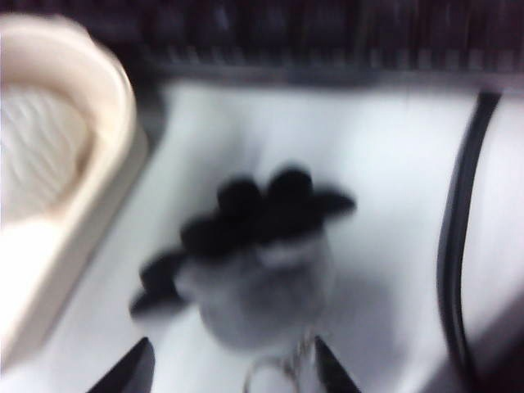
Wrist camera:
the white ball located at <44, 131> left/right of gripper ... left
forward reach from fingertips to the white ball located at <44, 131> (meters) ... 0.100
